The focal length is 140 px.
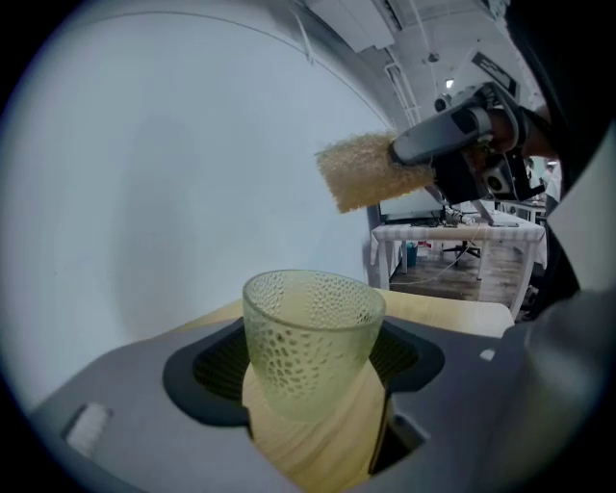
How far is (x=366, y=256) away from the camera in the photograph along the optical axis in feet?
3.177

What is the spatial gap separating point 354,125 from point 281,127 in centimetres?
79.0

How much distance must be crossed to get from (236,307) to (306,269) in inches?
12.40

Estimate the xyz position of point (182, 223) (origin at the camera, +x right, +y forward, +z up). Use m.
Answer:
(-0.322, 0.304, 0.059)

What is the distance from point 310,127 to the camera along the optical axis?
1.963 feet

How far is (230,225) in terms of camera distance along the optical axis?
0.395m

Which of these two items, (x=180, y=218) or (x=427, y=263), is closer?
(x=180, y=218)

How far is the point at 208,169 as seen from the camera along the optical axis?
339mm

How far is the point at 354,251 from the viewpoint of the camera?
86.2 centimetres

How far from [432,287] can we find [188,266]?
1778 mm

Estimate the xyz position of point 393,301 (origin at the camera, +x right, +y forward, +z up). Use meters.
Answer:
(0.174, 0.261, -0.112)

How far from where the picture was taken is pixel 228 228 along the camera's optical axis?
39.1cm

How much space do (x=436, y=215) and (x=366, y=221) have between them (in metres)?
0.449

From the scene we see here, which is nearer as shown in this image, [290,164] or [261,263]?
[261,263]

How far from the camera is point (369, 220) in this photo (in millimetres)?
997

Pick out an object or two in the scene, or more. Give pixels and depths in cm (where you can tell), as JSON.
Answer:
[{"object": "scrubber", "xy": [357, 173], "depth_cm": 11.1}, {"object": "pale green dimpled glass cup", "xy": [310, 339]}]

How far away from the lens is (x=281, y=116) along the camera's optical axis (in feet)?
1.591
